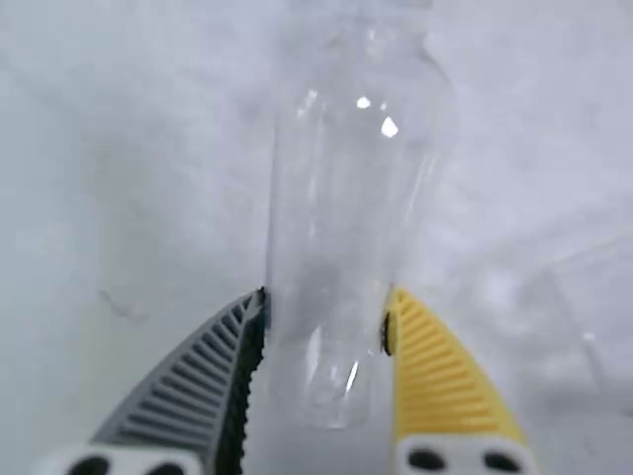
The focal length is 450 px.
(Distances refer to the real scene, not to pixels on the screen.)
I'd like to know the distance between the point at (306, 182) and the point at (380, 250). Round it. Write numbers in words. Three centimetres.
If I'm looking through this camera, how far away is the point at (22, 377)? Round it. Write numbers in words. Twenty-one centimetres.
I need to know if the point at (530, 311) is closer than 30 centimetres to the camera. Yes or no? Yes.
